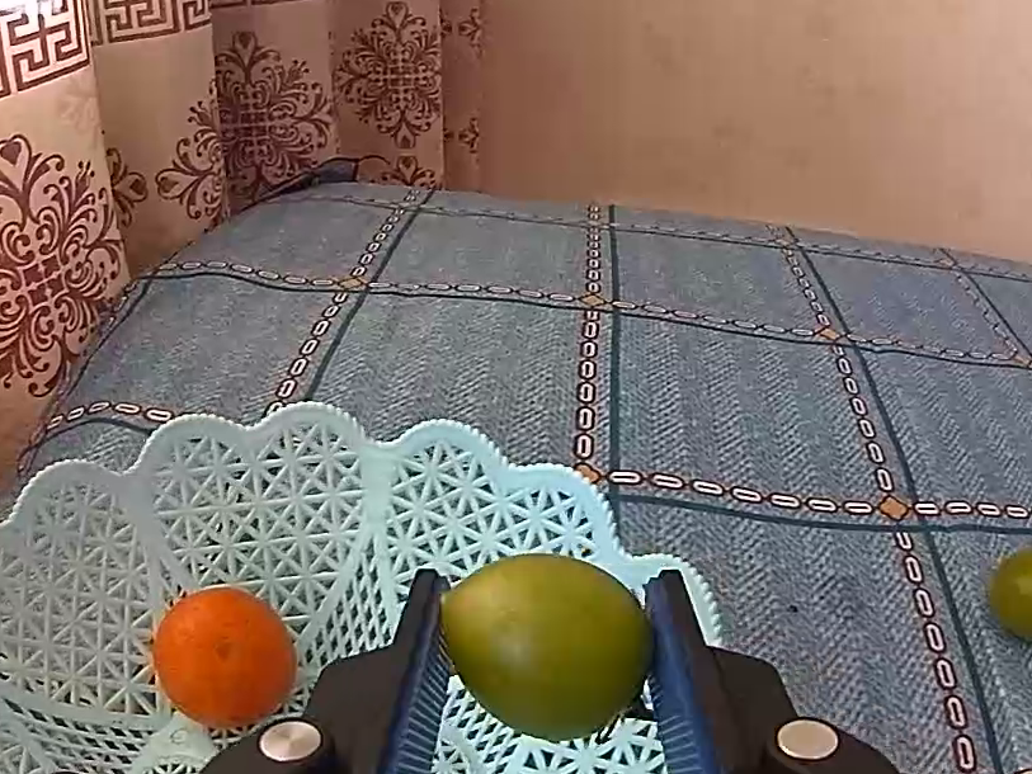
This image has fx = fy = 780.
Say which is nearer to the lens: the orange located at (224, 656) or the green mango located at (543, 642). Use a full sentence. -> The nearer to the camera, of the orange located at (224, 656) and the green mango located at (543, 642), is the green mango.
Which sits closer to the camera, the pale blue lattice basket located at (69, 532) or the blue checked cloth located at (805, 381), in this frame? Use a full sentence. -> The nearer to the camera, of the pale blue lattice basket located at (69, 532) and the blue checked cloth located at (805, 381), is the pale blue lattice basket.
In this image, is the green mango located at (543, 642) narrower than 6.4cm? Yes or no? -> Yes.
